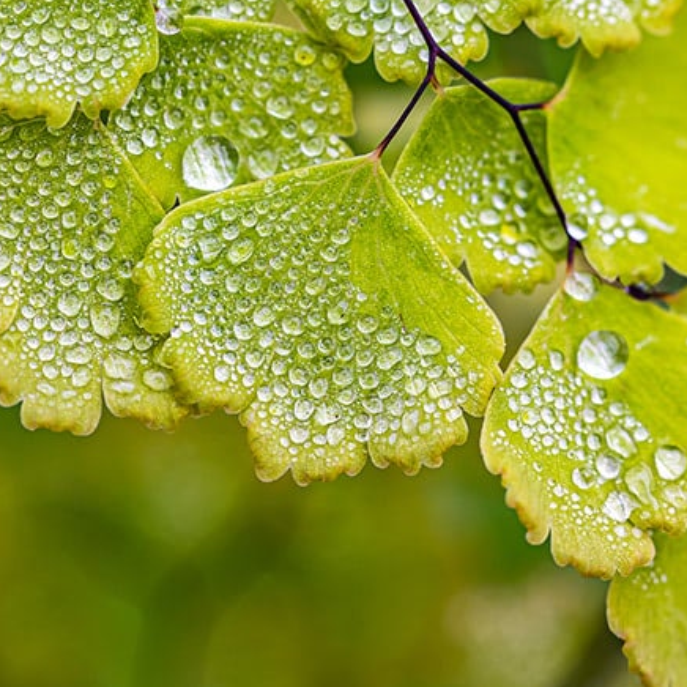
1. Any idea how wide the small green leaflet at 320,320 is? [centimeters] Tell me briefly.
The small green leaflet at 320,320 has a width of 1.5 centimetres.
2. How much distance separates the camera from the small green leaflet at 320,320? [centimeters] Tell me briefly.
The estimated depth of the small green leaflet at 320,320 from the camera is 7.5 centimetres.
